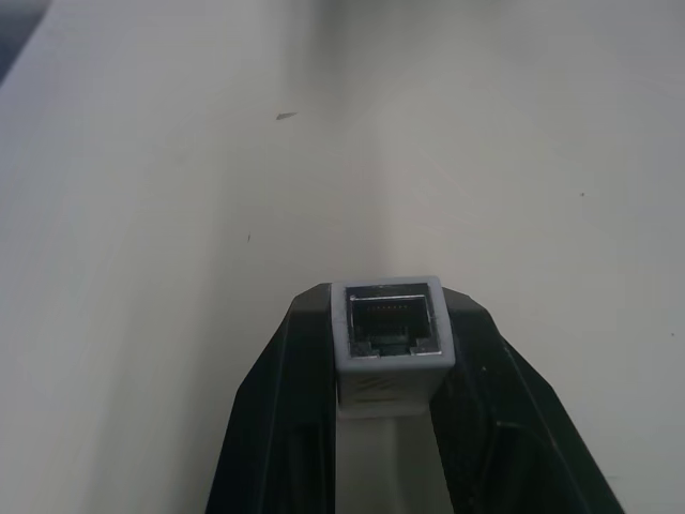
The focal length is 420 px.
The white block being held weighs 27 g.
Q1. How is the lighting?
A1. The lighting is rather dim, with soft shadows on the pale surface.

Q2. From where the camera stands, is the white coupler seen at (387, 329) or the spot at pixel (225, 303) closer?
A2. The white coupler seen at (387, 329) is closest.

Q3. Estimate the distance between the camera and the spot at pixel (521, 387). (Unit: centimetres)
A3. That's 6.3cm.

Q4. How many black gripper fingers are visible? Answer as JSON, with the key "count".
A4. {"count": 2}

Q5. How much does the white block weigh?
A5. The white block weighs 27 g.

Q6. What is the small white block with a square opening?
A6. It looks like an Ethernet cable coupler with a socket facing the camera.

